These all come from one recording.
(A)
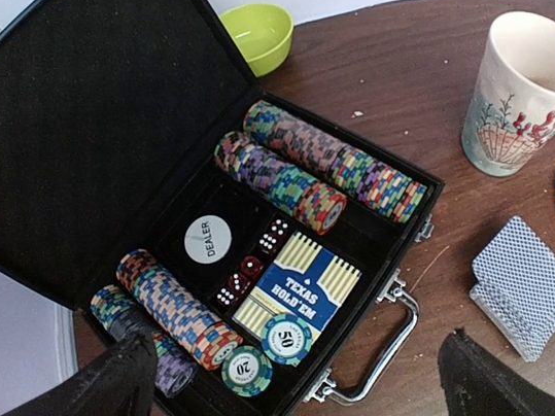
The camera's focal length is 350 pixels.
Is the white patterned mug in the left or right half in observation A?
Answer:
Right
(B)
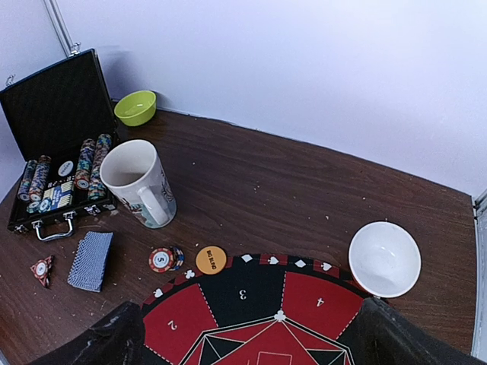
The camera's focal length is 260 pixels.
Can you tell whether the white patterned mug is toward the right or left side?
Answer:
Left
